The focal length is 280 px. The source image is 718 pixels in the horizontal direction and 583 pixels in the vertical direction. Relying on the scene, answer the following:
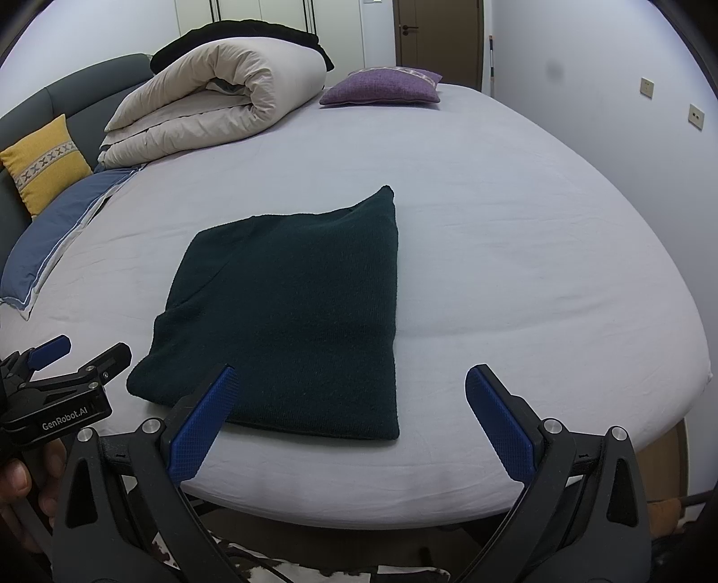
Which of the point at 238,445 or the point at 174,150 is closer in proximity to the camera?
the point at 238,445

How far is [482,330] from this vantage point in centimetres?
18.8

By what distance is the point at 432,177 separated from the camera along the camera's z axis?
1.140 feet

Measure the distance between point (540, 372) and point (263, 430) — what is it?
7.52 inches

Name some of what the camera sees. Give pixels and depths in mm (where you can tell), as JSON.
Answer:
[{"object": "dark green sweater", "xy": [291, 308]}, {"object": "brown door", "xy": [437, 38]}, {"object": "bed", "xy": [516, 251], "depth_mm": 241}]

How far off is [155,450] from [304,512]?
10.6 centimetres

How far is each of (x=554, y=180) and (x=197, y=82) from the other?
908mm

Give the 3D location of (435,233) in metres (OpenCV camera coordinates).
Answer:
(0.080, -0.059, 0.263)

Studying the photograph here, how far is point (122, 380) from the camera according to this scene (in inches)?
6.95

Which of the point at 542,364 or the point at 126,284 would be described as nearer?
the point at 542,364

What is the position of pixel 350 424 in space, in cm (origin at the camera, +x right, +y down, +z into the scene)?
(-0.2, 7.5, 14.6)

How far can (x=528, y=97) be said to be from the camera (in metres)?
1.433

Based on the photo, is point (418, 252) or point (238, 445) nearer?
point (238, 445)

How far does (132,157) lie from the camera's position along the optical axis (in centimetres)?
61.2

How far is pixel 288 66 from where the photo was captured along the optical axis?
0.640 metres

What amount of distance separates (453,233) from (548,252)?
110 millimetres

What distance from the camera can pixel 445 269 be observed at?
0.229m

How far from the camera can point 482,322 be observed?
0.193 metres
